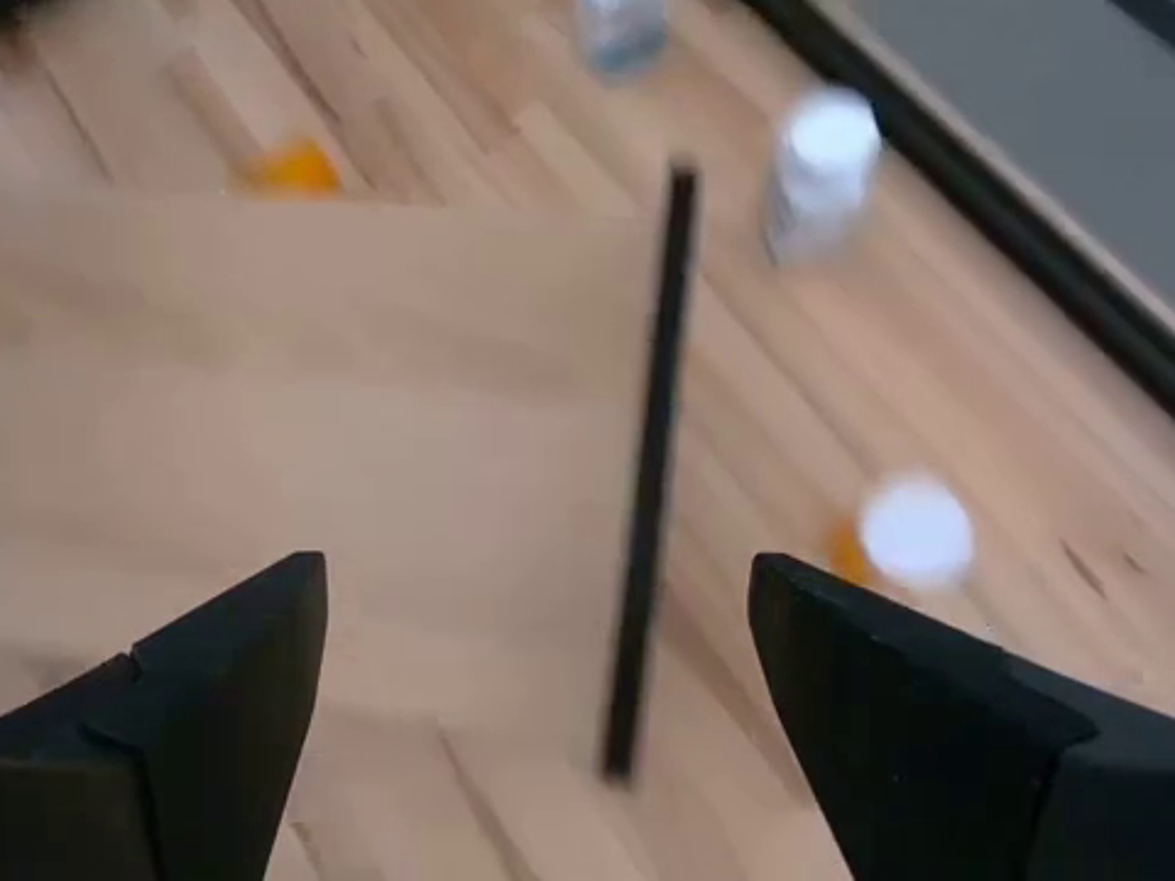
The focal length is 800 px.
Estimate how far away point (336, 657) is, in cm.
28.0
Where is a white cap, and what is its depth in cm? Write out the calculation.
Position in the image: (914, 524)
Endpoints: (882, 573), (956, 499)
Span in the image = √((956 − 882)² + (573 − 499)²) = 105 px
Real span ≈ 4.6 cm
Depth = focal length × real span ÷ span in the image = 800 × 4.6 ÷ 105 = 35.0 cm
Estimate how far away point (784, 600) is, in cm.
9.6
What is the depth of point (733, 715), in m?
0.386
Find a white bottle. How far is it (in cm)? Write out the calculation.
Position in the image: (828, 150)
Endpoints: (776, 166), (868, 189)
Span in the image = √((868 − 776)² + (189 − 166)²) = 95 px
Real span ≈ 4.4 cm
Depth = focal length × real span ÷ span in the image = 800 × 4.4 ÷ 95 = 37.1 cm
